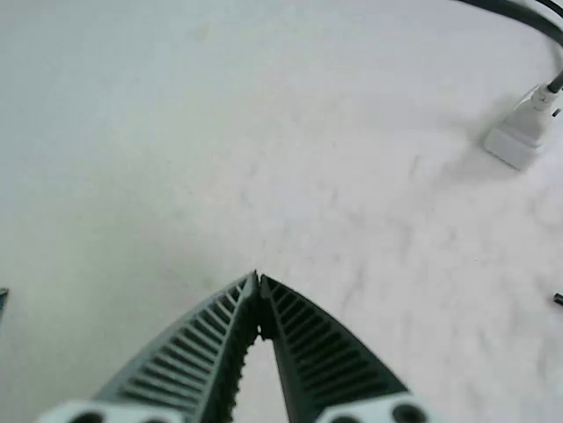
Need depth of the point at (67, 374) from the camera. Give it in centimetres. 19.0
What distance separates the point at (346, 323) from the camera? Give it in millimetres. 187
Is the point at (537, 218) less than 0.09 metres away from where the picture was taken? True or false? False
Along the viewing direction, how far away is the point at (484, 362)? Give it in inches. 6.9
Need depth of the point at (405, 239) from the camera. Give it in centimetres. 20.1
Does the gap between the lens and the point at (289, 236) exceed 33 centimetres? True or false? False
